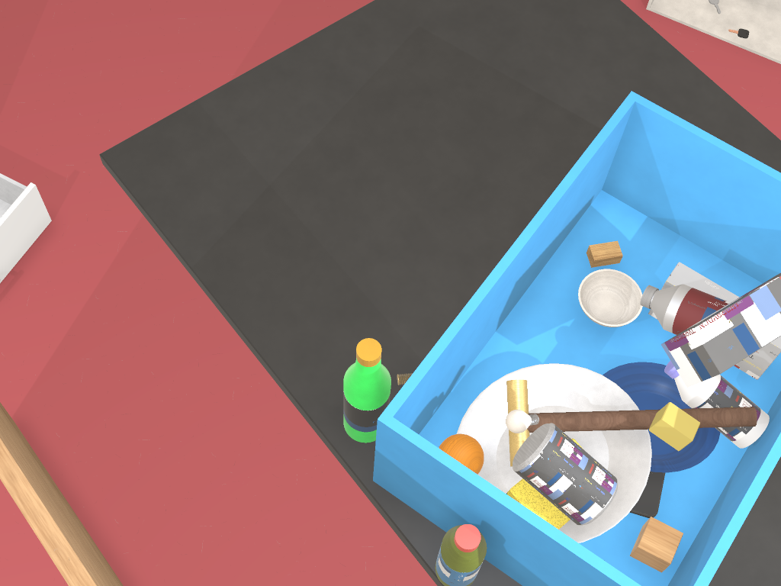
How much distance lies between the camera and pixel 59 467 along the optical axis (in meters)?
2.074

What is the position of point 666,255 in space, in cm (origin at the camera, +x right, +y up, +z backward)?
(41.5, 5.7, -160.9)

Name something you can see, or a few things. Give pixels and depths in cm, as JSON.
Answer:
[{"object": "cube", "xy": [657, 544], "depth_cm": 135.2}]

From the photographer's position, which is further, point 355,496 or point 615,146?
point 355,496

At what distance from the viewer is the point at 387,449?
1.293 meters

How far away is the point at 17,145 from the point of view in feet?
7.967

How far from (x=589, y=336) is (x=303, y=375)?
16.29 inches

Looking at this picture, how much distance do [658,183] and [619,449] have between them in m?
0.414

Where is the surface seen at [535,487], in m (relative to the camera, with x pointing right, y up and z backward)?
(0.173, -0.233, -1.283)

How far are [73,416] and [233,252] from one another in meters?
0.735

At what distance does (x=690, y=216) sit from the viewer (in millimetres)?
1578

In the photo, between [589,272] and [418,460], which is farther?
[589,272]

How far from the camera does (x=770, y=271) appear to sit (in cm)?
156.0

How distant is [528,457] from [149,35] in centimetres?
173.5

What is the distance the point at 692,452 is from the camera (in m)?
1.415

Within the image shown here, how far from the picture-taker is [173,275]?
2.285m

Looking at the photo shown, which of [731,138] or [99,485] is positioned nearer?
[731,138]

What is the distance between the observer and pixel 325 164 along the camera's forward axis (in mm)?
1667
